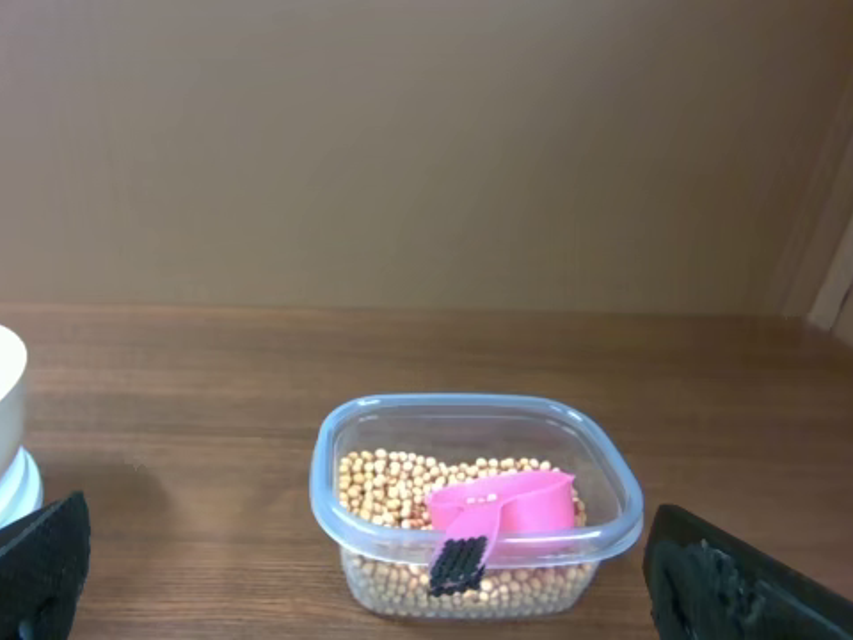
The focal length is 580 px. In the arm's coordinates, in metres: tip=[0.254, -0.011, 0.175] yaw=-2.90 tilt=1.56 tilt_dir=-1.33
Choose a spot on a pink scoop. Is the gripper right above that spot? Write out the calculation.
Pink scoop: pixel (509, 505)
Going straight down, the gripper lands: below the image
Offset right in the image ≈ 0.068 m
Offset up in the image ≈ 0.131 m
Image right, in the arm's axes = (cos(yaw), sin(yaw)) = (cos(-2.90), sin(-2.90)) = (-0.971, -0.239)
Image up, in the arm's axes = (-sin(yaw), cos(yaw)) = (0.239, -0.971)
Move = offset right × image right + offset up × image up = 0.068 × (-0.971, -0.239) + 0.131 × (0.239, -0.971) = (-0.035, -0.143) m
New position = tip + move = (0.254, -0.011) + (-0.035, -0.143) = (0.219, -0.154) m
Distance to move = √((-0.035)² + (-0.143)²) = 0.147 m
Lined up (within 0.02 m)? 0.147 ≥ 0.02, so no
